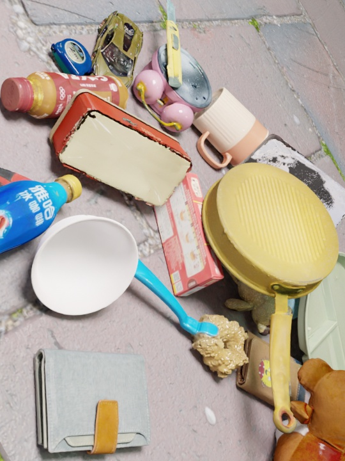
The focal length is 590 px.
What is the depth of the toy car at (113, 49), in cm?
88.1
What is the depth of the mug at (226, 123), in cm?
97.2
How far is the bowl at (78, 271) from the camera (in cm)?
64.4
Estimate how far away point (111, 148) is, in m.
0.71
